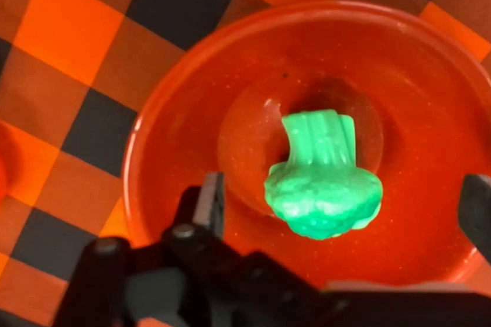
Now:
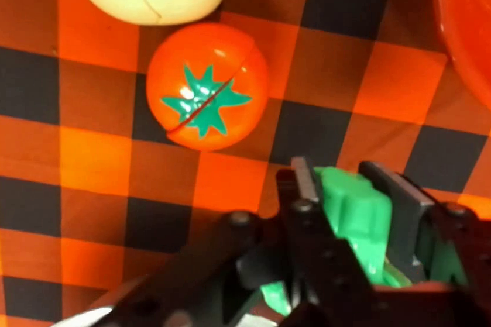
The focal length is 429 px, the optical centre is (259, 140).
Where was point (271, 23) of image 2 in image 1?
[33, 139]
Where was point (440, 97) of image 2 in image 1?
hidden
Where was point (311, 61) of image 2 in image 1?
[66, 182]
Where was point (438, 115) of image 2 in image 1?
hidden
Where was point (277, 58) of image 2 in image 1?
[33, 170]
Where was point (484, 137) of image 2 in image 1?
hidden
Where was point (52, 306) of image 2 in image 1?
out of view
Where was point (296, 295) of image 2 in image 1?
on the gripper
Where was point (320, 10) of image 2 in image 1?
[82, 143]
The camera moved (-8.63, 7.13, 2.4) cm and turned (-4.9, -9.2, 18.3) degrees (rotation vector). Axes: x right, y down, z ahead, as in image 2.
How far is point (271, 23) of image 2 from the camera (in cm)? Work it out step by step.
Match in image 1: (33, 139)
Lens distortion: small
With the camera's turn undone = (33, 139) rotated by (4.9, 9.2, -18.3) degrees = (119, 160)
Parallax in x = 119 - 271 = -152 px
Pixels from centre = 119 - 259 = -140 px
Depth = (focal length * move right - pixels from centre * move ahead) / parallax = (429 * (-8.63) - (-140) * 2.4) / (-152) = (-3702.27 - (-336)) / (-152) = -3366.27 / (-152) = 22.1 cm
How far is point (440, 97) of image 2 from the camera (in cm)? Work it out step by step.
Match in image 1: hidden, so can't triangulate
Estimated depth: about 23.9 cm
